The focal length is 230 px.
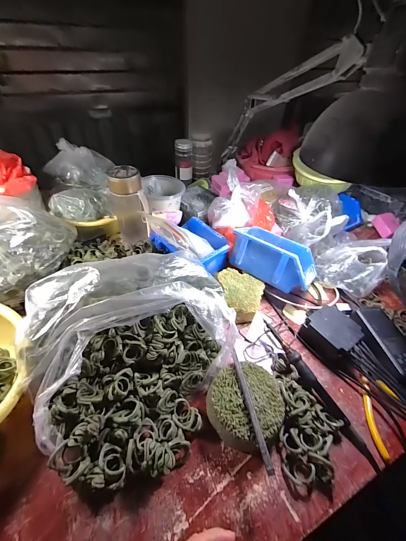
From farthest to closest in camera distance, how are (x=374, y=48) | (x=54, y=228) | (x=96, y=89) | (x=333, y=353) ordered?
(x=96, y=89), (x=54, y=228), (x=333, y=353), (x=374, y=48)

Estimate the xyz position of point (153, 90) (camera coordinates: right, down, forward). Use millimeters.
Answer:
(-233, -849, 1078)

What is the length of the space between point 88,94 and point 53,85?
13.1cm

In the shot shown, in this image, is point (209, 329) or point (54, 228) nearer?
point (209, 329)

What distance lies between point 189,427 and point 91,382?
0.156 m

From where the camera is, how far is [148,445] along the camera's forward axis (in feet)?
0.937

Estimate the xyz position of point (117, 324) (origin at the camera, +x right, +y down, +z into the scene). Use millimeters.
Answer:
(-127, 80, 340)

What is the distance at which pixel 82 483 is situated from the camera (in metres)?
0.274

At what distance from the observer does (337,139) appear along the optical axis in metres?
0.255

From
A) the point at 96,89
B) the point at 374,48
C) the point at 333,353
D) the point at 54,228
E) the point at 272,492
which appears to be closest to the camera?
the point at 374,48

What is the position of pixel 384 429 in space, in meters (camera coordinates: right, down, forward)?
(0.268, 0.235, 0.337)

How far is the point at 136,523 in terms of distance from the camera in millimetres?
260

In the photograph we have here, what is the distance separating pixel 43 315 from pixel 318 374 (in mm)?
443

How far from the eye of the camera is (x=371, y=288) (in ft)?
1.595

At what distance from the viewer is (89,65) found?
95.6 cm

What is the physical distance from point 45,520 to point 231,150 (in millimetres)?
911

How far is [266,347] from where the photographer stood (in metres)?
0.417

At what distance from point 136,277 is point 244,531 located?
0.342m

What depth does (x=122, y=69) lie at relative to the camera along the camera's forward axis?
1.003m

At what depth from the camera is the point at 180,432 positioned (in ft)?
1.014

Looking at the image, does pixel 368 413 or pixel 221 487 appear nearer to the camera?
pixel 221 487

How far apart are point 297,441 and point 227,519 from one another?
12.2cm

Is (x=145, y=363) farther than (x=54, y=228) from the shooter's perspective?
No
